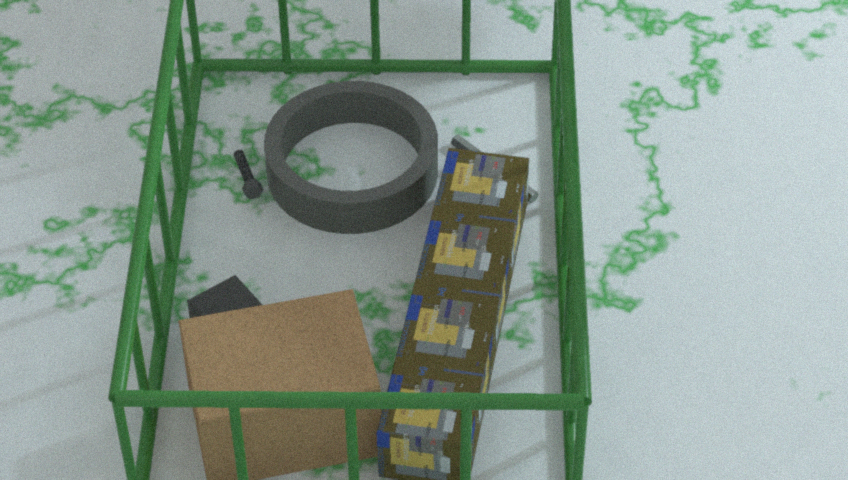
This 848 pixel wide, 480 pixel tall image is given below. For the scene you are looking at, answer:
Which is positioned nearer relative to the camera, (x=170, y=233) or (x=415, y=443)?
(x=415, y=443)

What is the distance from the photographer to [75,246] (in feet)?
3.46

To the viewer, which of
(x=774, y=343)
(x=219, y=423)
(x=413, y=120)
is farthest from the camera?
(x=413, y=120)

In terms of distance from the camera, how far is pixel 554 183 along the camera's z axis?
1.07 meters

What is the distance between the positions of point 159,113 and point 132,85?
0.506 ft

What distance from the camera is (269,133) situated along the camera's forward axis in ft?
3.53

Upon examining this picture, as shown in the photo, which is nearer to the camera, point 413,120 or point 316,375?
point 316,375

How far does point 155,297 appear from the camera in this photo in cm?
97.6

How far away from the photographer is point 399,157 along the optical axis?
3.598ft

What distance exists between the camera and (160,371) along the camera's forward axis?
3.234 feet

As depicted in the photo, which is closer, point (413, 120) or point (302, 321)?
point (302, 321)

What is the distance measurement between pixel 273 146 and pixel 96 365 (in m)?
0.16

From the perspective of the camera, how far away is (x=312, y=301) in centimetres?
95.5

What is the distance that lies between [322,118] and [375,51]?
0.175ft

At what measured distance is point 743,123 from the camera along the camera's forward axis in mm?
1113

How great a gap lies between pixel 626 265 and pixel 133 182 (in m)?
0.27

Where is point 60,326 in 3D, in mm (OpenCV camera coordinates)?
(-186, 44, 1016)

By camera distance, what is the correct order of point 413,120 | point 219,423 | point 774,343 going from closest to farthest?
1. point 219,423
2. point 774,343
3. point 413,120

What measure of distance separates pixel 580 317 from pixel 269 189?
0.810 feet

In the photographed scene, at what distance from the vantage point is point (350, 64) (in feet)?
3.73

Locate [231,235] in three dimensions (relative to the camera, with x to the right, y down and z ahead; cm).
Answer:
(-10.2, -0.2, 105.8)

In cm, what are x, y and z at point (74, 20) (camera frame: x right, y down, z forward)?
(-20.6, -13.0, 117.6)

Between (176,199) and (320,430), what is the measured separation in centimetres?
19.1
